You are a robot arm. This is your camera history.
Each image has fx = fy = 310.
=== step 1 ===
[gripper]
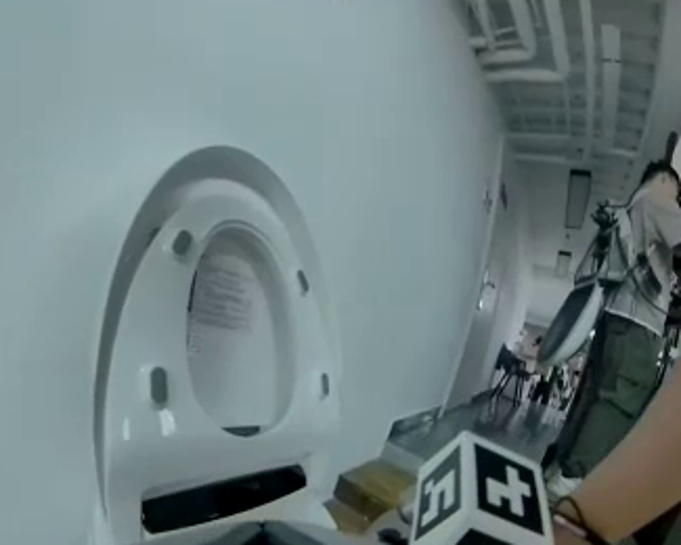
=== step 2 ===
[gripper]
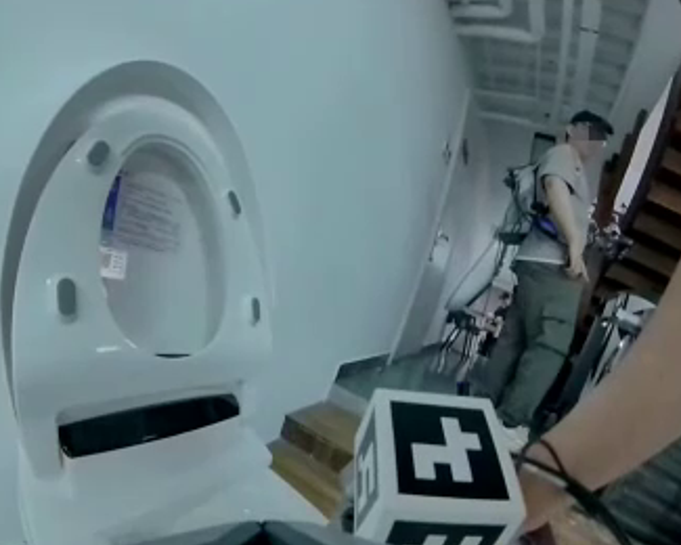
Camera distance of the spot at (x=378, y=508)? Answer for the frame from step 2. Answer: The spot at (x=378, y=508) is at a depth of 0.105 m.
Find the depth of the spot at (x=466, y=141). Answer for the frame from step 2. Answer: As far as I can tell, the spot at (x=466, y=141) is 2.630 m from the camera.
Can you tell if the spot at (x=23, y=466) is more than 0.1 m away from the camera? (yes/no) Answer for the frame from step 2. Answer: yes
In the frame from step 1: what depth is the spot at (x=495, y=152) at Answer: Relative to the camera, the spot at (x=495, y=152) sits at a depth of 2.333 m.
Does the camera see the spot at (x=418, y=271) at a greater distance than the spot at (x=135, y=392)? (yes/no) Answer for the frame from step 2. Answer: yes
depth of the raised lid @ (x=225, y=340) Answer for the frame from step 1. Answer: The raised lid @ (x=225, y=340) appears at a camera distance of 0.468 m.
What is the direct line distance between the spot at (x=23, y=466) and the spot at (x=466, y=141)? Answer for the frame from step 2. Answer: distance from the spot at (x=23, y=466) to the spot at (x=466, y=141) is roughly 3.069 m
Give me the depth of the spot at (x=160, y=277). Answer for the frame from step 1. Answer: The camera is separated from the spot at (x=160, y=277) by 0.336 m.
